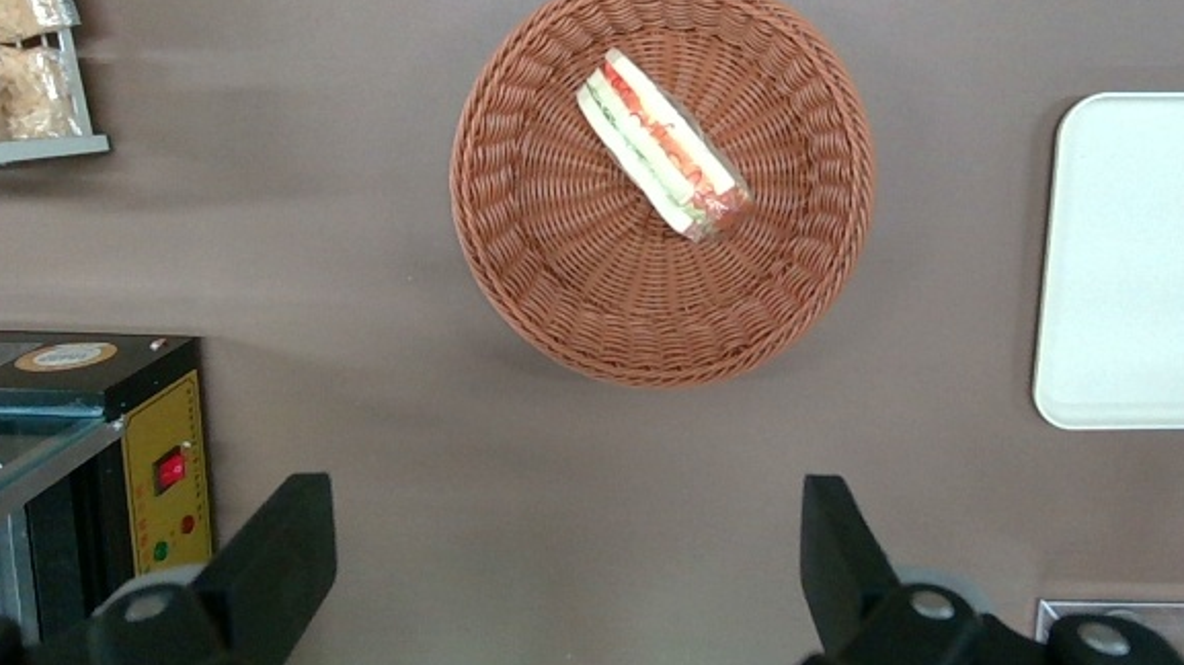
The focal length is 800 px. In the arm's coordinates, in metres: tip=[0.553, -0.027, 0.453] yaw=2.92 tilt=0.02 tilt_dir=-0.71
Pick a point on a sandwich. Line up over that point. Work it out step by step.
Sandwich: pixel (659, 146)
Spot straight below the gripper: (625, 210)
Error right in the image ~ 0.024 m
Error up in the image ~ 0.052 m
Image right, in the arm's axes = (cos(yaw), sin(yaw)) = (cos(2.92), sin(2.92)) = (-0.976, 0.220)
Image up, in the arm's axes = (-sin(yaw), cos(yaw)) = (-0.220, -0.976)
Move = error right * image right + error up * image up = 0.024 * (-0.976, 0.220) + 0.052 * (-0.220, -0.976) = (-0.035, -0.045) m
New position = tip + move = (0.553, -0.027) + (-0.035, -0.045) = (0.518, -0.072) m
Length of the move = sqrt((-0.035)**2 + (-0.045)**2) = 0.057 m
Lined up before moving (within 0.02 m)? 0.057 >= 0.02, so no
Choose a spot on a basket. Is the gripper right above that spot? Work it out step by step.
Basket: pixel (526, 284)
Spot straight below the gripper: (625, 210)
Error right in the image ~ -0.073 m
Error up in the image ~ -0.051 m
Image right, in the arm's axes = (cos(yaw), sin(yaw)) = (cos(2.92), sin(2.92)) = (-0.976, 0.220)
Image up, in the arm's axes = (-sin(yaw), cos(yaw)) = (-0.220, -0.976)
Move = error right * image right + error up * image up = -0.073 * (-0.976, 0.220) + (-0.051) * (-0.220, -0.976) = (0.082, 0.034) m
New position = tip + move = (0.553, -0.027) + (0.082, 0.034) = (0.635, 0.007) m
Length of the move = sqrt(0.082**2 + 0.034**2) = 0.089 m
Lined up (within 0.02 m)? 0.089 >= 0.02, so no
